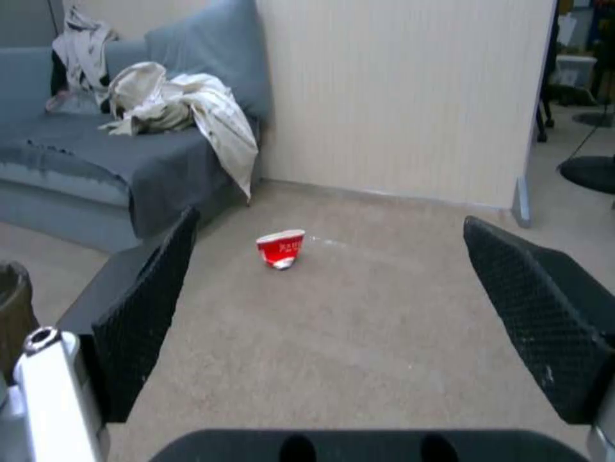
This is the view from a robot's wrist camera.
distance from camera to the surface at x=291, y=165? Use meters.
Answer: 1.594 m
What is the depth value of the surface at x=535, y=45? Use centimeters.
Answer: 108.5 cm
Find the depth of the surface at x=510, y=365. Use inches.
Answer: 26.3 in
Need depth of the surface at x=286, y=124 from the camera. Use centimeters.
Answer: 154.0 cm
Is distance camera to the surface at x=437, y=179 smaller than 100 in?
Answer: Yes
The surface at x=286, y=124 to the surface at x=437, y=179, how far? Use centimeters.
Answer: 72.6 cm
